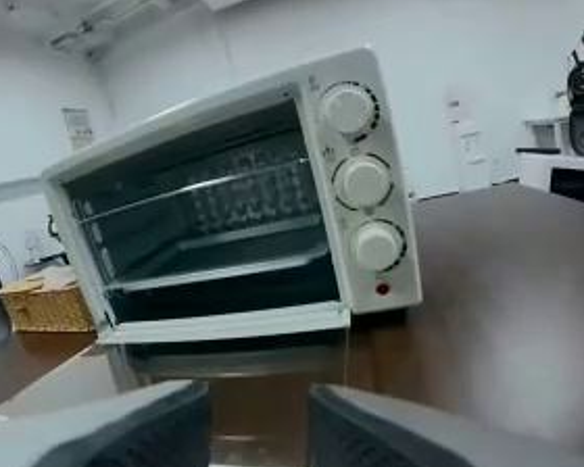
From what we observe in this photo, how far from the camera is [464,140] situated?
335.8cm

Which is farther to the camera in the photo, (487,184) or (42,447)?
(487,184)

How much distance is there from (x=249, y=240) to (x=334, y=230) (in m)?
0.240

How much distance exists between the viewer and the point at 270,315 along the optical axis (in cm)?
34.3

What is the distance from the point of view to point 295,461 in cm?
18.7

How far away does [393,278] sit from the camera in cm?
30.0

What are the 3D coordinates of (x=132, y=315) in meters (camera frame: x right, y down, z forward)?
(-0.227, 0.119, 0.409)

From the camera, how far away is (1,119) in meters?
2.117

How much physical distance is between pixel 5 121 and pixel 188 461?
11.557 ft

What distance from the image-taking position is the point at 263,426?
0.225 m

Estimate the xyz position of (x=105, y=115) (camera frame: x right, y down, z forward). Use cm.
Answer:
(-247.8, -159.7, 365.6)

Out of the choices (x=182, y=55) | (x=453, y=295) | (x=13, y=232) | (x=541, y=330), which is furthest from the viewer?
(x=182, y=55)

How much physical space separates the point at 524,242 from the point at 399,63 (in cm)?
355.7

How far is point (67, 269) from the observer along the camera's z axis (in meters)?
0.528

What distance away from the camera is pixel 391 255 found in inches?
11.03

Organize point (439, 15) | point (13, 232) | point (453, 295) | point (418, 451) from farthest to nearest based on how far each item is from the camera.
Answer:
point (439, 15) > point (13, 232) > point (453, 295) > point (418, 451)

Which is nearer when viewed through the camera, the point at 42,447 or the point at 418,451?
the point at 42,447

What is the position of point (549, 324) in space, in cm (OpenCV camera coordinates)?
(24.0, 8.3, 24.6)

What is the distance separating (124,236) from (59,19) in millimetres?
3756

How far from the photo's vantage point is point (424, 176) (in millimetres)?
3534

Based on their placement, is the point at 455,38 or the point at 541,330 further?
the point at 455,38

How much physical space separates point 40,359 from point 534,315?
665 millimetres

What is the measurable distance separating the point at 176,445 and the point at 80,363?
41.3 cm
